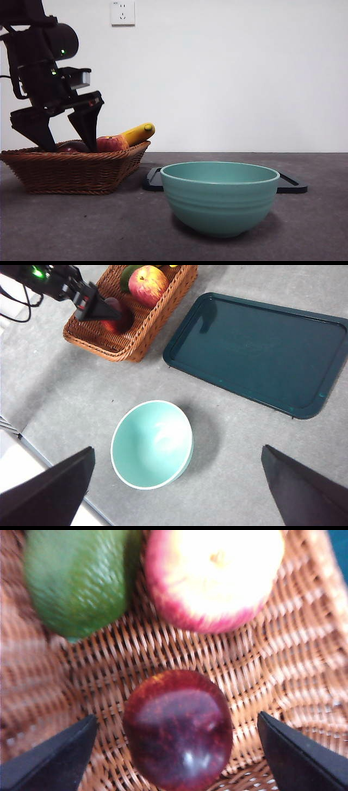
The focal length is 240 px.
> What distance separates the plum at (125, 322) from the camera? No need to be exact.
Close to 0.48 meters.
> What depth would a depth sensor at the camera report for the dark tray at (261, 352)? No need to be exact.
It's about 0.38 meters away.
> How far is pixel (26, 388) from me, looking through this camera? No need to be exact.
Approximately 0.56 meters.
